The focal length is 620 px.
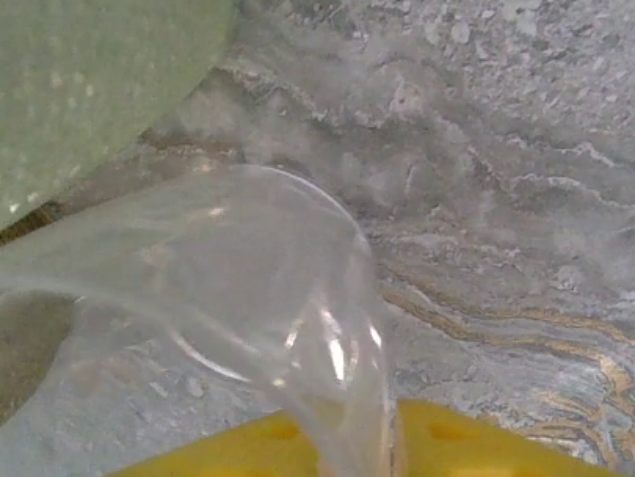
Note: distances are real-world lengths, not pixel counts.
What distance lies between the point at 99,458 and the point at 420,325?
10.3 cm

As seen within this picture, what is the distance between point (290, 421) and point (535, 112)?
79 millimetres

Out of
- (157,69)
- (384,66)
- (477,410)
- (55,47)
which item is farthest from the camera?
(477,410)

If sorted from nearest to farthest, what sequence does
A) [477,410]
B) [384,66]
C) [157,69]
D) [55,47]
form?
1. [55,47]
2. [157,69]
3. [384,66]
4. [477,410]

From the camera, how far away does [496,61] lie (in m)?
0.121

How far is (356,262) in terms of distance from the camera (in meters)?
0.143

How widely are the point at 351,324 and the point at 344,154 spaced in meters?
0.040

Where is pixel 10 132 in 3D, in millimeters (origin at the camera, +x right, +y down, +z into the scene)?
(-32, -11, 64)

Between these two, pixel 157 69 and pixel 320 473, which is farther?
pixel 157 69

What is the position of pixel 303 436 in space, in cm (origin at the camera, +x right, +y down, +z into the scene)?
(-0.2, 2.5, 7.9)

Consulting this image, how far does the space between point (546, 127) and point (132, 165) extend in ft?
0.308

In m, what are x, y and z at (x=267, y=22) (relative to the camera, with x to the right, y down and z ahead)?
(-0.011, -0.045, 0.128)

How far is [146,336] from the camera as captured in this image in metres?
0.162

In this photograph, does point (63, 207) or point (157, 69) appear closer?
point (157, 69)

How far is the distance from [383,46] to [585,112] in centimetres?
4.3

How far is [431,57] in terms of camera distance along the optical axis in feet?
0.404

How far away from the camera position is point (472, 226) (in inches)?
5.27

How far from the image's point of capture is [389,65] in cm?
12.6

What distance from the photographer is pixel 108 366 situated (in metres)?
0.169

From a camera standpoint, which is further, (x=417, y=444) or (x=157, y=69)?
(x=157, y=69)

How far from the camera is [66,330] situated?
163 millimetres

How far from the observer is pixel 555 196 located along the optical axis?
0.418 ft

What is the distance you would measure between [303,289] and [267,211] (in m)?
0.020
